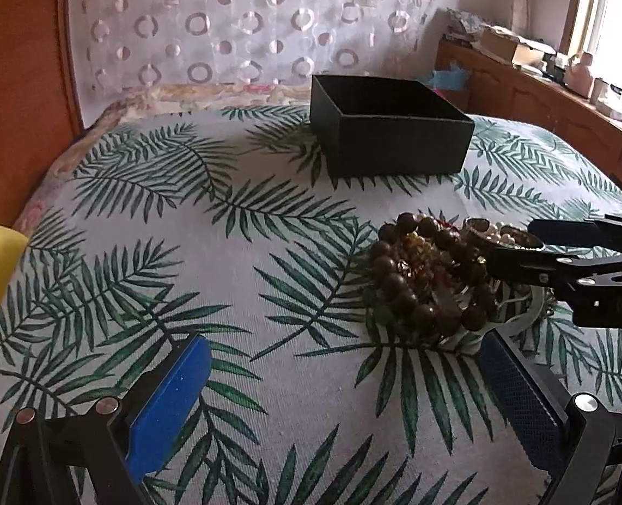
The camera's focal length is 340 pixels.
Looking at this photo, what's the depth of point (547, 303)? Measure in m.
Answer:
Estimated at 0.174 meters.
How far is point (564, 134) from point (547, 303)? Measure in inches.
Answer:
The distance is about 58.0 inches.
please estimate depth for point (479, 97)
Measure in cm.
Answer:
I'd say 164.0 centimeters.
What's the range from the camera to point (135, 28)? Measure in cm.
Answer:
147.7 centimeters or so.
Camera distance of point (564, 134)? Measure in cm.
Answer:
Point (564, 134) sits about 111.9 centimeters away.
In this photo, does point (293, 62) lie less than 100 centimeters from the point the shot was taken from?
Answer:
No.
